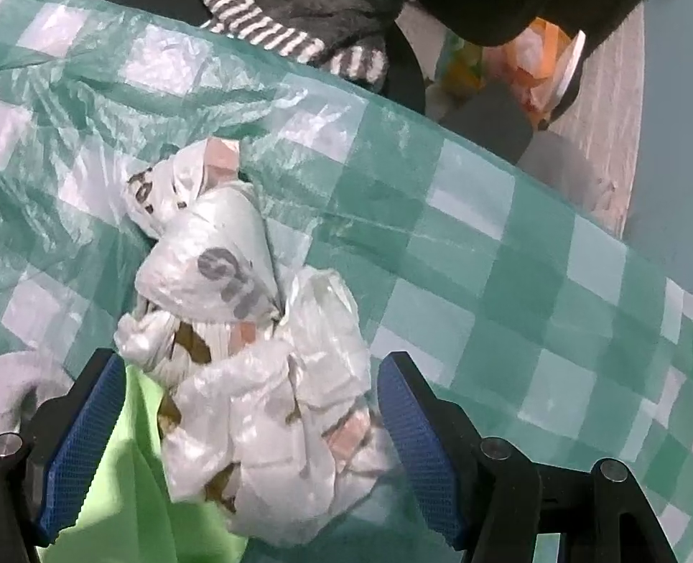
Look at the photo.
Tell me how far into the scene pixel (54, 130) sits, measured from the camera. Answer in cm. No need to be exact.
15 centimetres.
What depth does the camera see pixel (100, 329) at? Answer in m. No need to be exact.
0.15 metres.
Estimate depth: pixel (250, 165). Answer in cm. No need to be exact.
16 centimetres.
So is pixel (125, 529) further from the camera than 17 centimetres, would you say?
No.
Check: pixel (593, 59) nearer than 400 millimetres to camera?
No.
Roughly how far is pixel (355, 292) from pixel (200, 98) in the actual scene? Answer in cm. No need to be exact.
10 centimetres.
